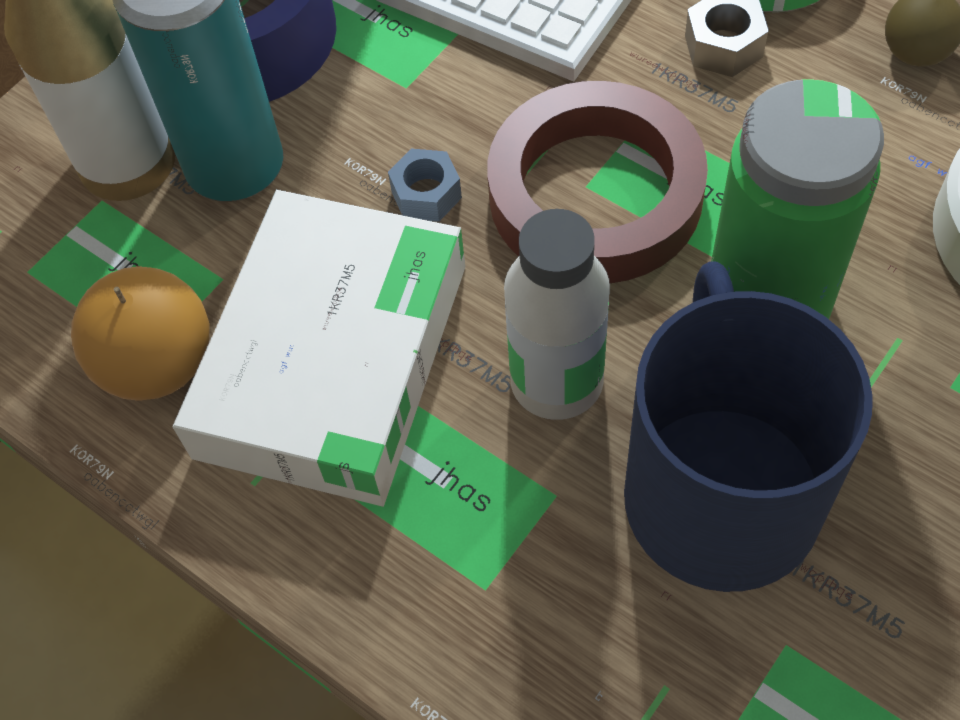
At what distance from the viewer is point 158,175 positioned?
677 millimetres

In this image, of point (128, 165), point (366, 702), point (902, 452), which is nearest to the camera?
point (366, 702)

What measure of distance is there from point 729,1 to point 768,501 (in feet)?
1.093

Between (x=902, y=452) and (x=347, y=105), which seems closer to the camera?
(x=902, y=452)

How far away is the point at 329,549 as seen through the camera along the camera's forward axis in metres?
0.578

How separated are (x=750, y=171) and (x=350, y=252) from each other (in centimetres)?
19.5

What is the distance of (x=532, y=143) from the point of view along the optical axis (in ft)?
2.172

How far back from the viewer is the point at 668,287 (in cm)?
63.6

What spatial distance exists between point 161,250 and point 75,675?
2.457 ft

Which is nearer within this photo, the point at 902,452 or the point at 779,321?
the point at 779,321

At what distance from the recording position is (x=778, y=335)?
529 mm

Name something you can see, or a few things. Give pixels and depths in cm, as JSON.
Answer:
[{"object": "mug", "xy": [741, 428], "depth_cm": 59.2}, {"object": "nut", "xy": [420, 170], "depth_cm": 66.8}]

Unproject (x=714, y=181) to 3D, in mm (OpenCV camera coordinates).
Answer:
(120, -92, 665)

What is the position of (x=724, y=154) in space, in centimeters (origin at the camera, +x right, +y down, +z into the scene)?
(12.7, -10.7, 67.3)

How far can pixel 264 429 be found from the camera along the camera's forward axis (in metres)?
0.569

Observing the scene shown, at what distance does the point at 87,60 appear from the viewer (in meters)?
0.592

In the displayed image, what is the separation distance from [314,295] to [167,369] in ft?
0.245

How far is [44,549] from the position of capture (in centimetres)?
133.9
